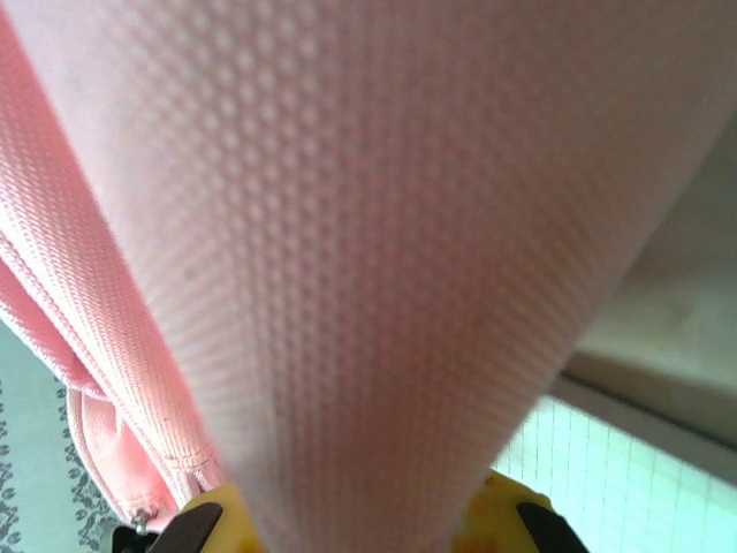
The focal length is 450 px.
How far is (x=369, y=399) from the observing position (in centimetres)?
5.5

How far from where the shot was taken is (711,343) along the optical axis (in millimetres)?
91

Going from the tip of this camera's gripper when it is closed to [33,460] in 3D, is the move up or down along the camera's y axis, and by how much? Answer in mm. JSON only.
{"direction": "down", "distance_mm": 225}

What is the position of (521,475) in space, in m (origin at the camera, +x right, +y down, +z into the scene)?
(0.048, 0.062, 0.143)

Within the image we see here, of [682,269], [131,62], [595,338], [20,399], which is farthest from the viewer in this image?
[20,399]

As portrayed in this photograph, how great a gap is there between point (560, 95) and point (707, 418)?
0.085 meters

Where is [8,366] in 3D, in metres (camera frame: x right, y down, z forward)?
(-0.539, 0.128, 0.670)

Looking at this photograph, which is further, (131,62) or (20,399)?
(20,399)

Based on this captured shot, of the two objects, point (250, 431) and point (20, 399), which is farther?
point (20, 399)

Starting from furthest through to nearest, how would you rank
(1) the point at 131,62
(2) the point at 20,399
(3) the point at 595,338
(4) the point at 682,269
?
1. (2) the point at 20,399
2. (3) the point at 595,338
3. (4) the point at 682,269
4. (1) the point at 131,62

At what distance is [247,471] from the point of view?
6.0cm

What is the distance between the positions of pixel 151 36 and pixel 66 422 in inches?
31.81

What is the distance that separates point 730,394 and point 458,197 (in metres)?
0.081

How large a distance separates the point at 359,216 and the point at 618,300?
0.283ft

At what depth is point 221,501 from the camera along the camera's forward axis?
0.211ft

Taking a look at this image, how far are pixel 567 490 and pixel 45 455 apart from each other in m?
0.777

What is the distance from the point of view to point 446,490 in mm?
61

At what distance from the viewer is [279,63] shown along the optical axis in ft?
0.147

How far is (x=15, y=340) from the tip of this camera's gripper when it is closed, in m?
0.800

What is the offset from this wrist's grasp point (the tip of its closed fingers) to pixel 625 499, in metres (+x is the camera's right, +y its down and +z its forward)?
(0.063, 0.019, 0.018)

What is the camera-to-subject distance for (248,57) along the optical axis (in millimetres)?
45

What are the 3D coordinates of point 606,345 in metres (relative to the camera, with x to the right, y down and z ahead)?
(0.060, 0.016, 0.114)

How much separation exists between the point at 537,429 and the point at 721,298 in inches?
2.49

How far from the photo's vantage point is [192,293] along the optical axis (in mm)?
53

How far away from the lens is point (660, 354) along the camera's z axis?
3.99 inches

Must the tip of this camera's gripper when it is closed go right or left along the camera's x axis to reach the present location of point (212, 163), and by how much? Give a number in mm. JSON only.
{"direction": "left", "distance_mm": 17}

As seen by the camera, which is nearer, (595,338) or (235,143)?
(235,143)
